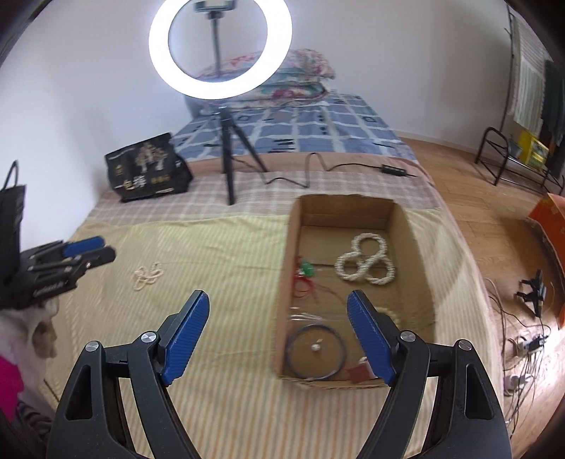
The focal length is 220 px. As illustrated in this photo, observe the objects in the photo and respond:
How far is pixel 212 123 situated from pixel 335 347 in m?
1.027

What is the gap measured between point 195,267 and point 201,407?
0.213m

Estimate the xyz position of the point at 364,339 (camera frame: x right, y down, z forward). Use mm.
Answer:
(39, 46, 83)

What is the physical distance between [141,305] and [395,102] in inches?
71.36

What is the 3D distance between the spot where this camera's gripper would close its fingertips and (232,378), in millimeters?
167

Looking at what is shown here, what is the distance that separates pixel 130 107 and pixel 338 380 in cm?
98.3

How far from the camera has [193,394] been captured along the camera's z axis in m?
0.199

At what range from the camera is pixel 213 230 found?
1.258 ft

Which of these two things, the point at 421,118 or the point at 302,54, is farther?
the point at 421,118

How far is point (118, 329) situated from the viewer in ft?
0.835

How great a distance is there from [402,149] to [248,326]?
0.691 metres

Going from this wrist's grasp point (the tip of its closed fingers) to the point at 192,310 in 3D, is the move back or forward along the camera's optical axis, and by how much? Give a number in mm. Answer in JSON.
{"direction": "back", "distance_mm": 40}

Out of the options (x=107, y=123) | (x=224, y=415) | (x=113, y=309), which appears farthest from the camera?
(x=107, y=123)

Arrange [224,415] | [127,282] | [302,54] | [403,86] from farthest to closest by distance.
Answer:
[403,86]
[302,54]
[127,282]
[224,415]

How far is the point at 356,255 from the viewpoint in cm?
29.7

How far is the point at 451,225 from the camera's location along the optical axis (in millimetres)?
328

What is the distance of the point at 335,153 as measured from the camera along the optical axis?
54.7 centimetres

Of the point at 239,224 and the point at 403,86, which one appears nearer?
the point at 239,224

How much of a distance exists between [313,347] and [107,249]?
0.257 metres

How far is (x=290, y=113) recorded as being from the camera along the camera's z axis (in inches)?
35.38

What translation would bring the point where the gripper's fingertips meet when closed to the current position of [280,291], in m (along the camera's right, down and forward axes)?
(0.002, 0.023, 0.097)

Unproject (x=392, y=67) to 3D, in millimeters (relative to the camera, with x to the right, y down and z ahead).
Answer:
(805, -1173, 1031)

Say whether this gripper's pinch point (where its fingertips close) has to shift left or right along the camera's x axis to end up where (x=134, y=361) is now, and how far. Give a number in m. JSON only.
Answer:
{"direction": "left", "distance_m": 0.050}

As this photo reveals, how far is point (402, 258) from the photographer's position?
10.78 inches

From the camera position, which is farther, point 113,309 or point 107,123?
point 107,123

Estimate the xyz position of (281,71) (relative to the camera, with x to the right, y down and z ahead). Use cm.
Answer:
(1.9, -78.0, 82.4)

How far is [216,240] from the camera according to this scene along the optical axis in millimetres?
364
